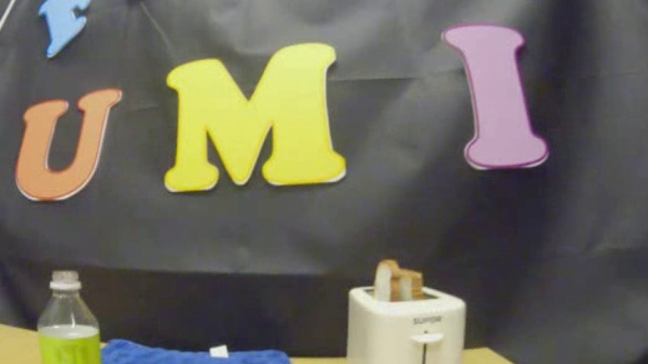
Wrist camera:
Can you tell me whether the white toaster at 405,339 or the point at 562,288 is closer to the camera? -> white toaster at 405,339
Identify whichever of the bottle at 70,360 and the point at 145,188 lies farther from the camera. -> point at 145,188
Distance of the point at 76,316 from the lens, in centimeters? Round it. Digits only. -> 29
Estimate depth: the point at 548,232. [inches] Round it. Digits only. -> 24
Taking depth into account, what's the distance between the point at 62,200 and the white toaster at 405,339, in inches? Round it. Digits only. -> 31
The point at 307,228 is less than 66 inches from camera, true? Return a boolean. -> true
